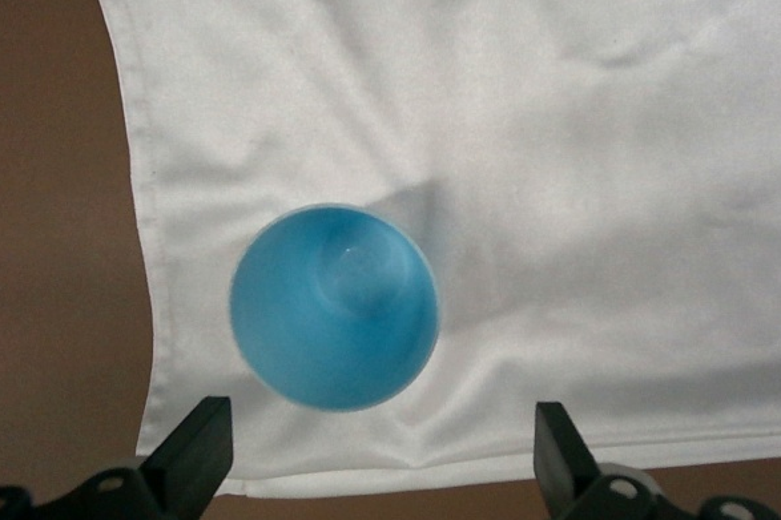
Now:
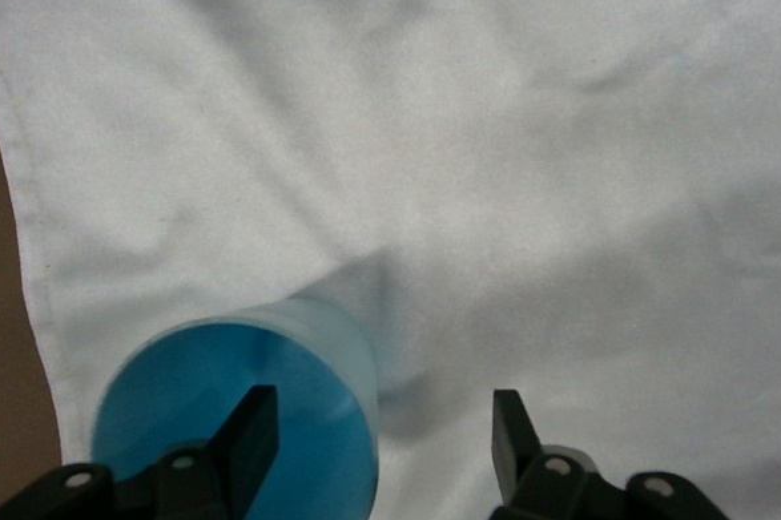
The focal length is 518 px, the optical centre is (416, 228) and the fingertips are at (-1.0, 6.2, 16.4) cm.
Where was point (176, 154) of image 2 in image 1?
[266, 88]
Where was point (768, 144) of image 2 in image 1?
[746, 121]
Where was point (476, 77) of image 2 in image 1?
[519, 46]
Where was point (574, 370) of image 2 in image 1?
[574, 290]
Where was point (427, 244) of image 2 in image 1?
[468, 178]
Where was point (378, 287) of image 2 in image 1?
[425, 210]
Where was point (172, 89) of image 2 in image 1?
[268, 33]
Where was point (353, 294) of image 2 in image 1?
[404, 215]
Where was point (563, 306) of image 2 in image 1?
[571, 238]
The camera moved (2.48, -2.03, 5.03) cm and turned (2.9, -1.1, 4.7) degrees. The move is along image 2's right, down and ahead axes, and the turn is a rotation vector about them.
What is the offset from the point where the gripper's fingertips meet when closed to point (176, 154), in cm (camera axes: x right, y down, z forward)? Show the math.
Same point in image 1: (266, 88)
Lens distortion: small
With the camera's turn undone = (266, 88) rotated by (-2.9, 1.1, -4.7) degrees = (269, 129)
Parallax in x = 269 - 176 = 93 px
Pixels from centre = 269 - 416 = -147 px
Depth = (focal length · move right - pixels from centre · move ahead) / parallax = (518 · 2.48 - (-147) · 5.03) / 93 = (1284.64 - (-739.41)) / 93 = 2024.05 / 93 = 21.8 cm
Right of the camera = (x - centre x) · depth / focal length = (176 - 416) · 21.8 / 518 = -10.1 cm
Down from the camera = (y - centre y) · depth / focal length = (154 - 228) · 21.8 / 518 = -3.1 cm
From the fingertips = (right, down, depth) - fingertips = (-10.1, -3.1, 21.8) - (-1.0, 6.2, 16.4) = (-9.1, -9.3, 5.4) cm
If I closed now, would that point be between the fingertips? no
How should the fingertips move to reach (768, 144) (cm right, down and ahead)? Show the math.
Same point in image 1: (746, 121)
Lens distortion: small
With the camera's turn undone = (746, 121) rotated by (-2.9, 1.1, -4.7) degrees = (748, 120)
Parallax in y = 120 - 144 = -24 px
Pixels from centre = 120 - 228 = -108 px
Depth = (focal length · move down - pixels from centre · move ahead) / parallax = (518 · (-2.03) - (-108) · 5.03) / (-24) = (-1051.54 - (-543.24)) / (-24) = -508.3 / (-24) = 21.2 cm
Right of the camera ≈ 14.6 cm
Down from the camera ≈ -3.5 cm
From the fingertips = (right, down, depth) - fingertips = (14.6, -3.5, 21.2) - (-1.0, 6.2, 16.4) = (15.6, -9.7, 4.8) cm
If I closed now, would that point be between the fingertips? no
